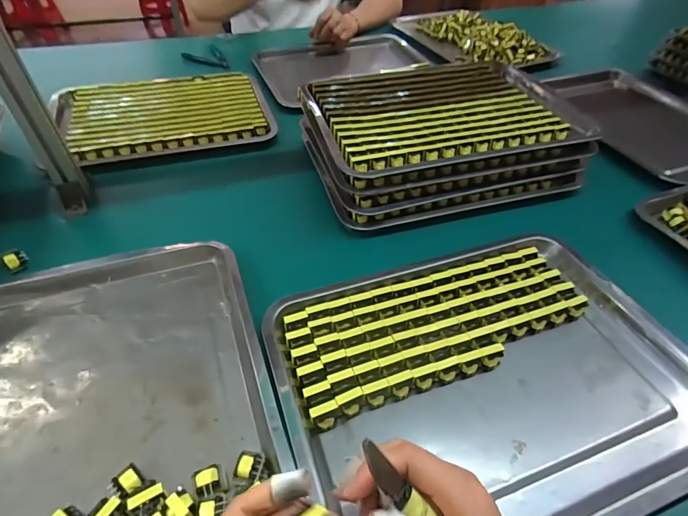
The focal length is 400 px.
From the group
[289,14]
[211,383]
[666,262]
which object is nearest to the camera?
[211,383]

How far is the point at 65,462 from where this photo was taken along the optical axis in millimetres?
328

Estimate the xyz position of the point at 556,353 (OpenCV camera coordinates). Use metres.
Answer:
(0.218, 0.098, 0.408)

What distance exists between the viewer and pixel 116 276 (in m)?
0.467

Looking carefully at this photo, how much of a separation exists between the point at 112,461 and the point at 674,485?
0.443 metres

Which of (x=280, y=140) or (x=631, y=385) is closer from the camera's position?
(x=631, y=385)

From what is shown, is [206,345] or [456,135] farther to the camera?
[456,135]

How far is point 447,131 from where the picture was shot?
55.4 centimetres

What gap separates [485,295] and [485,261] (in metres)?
0.056

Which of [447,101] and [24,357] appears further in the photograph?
[447,101]

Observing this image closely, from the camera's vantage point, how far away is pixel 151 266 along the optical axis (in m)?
0.478

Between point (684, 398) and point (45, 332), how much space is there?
0.645m

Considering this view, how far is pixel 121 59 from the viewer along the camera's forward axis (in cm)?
94.2

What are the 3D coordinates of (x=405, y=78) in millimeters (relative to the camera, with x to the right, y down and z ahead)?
(104, -306, 676)

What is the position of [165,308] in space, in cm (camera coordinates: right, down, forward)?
(-20.0, 5.6, 44.5)

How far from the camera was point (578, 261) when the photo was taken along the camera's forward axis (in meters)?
0.485

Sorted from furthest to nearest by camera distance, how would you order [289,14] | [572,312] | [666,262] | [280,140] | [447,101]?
[289,14], [280,140], [447,101], [666,262], [572,312]

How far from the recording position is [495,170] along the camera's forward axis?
1.869ft

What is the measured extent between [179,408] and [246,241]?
0.347 metres

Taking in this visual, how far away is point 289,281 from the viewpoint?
2.224 ft

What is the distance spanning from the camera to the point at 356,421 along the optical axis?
1.172 feet

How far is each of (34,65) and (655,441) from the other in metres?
1.233
